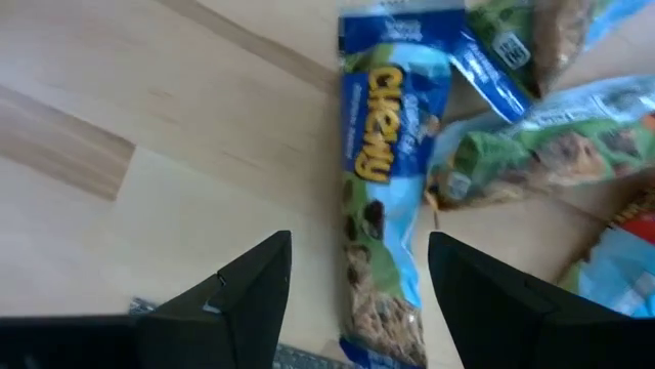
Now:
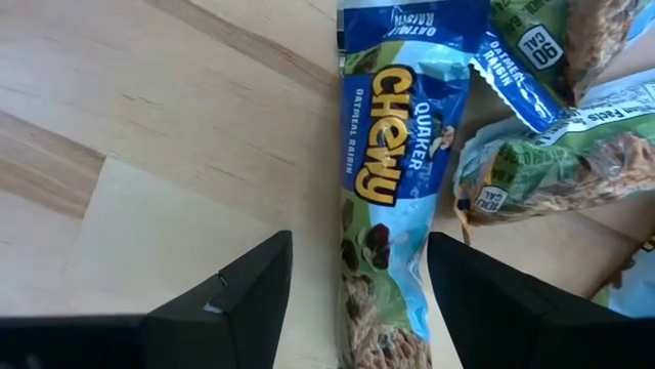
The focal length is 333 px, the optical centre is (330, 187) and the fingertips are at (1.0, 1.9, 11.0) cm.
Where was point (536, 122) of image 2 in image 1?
[510, 114]
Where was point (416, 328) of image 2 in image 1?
[408, 296]
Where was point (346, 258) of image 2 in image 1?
[346, 230]
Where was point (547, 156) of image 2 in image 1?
[502, 148]
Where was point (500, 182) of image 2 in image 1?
[465, 170]
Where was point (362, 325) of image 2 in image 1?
[361, 291]
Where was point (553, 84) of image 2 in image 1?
[523, 81]
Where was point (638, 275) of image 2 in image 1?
[605, 251]
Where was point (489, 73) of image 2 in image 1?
[469, 72]
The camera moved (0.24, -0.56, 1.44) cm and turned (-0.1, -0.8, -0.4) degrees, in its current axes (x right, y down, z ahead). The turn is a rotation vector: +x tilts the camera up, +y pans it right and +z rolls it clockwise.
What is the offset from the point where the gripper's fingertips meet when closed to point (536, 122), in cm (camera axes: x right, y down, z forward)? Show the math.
Match in image 1: (510, 114)
Lens distortion: small
Without the rotation = (510, 114) rotated by (0.1, 0.8, 0.4) degrees = (517, 114)
Shift in x = 517 - 536 = -19 px
Pixels from centre = 517 - 330 = 187 px
Depth = (focal length · move right - pixels from centre · move ahead) / shift = (333 · 0.24 - 187 · 1.44) / (-19) = (79.92 - 269.28) / (-19) = -189.36 / (-19) = 10.0 cm
Right of the camera = (x - centre x) · depth / focal length = (536 - 330) · 10.0 / 333 = 6.2 cm
Down from the camera = (y - centre y) · depth / focal length = (122 - 187) · 10.0 / 333 = -2.0 cm
From the fingertips = (right, down, depth) - fingertips = (6.2, -2.0, 10.0) - (1.0, 1.9, 11.0) = (5.2, -3.9, -1.0) cm
Between the fingers? no
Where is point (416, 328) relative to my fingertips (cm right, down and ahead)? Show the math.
Match in image 1: (408, 296)
Lens distortion: small
Without the rotation = (408, 296) rotated by (0.1, 0.8, 0.4) degrees = (412, 296)
Shift in y = 296 - 328 = -32 px
Pixels from centre = 296 - 187 = 109 px
Depth = (focal length · move down - pixels from centre · move ahead) / shift = (333 · (-0.56) - 109 · 1.44) / (-32) = (-186.48 - 156.96) / (-32) = -343.44 / (-32) = 10.7 cm
Right of the camera = (x - centre x) · depth / focal length = (416 - 330) · 10.7 / 333 = 2.8 cm
Down from the camera = (y - centre y) · depth / focal length = (328 - 187) · 10.7 / 333 = 4.5 cm
From the fingertips = (right, down, depth) - fingertips = (2.8, 4.5, 10.7) - (1.0, 1.9, 11.0) = (1.8, 2.6, -0.3) cm
Between the fingers? no
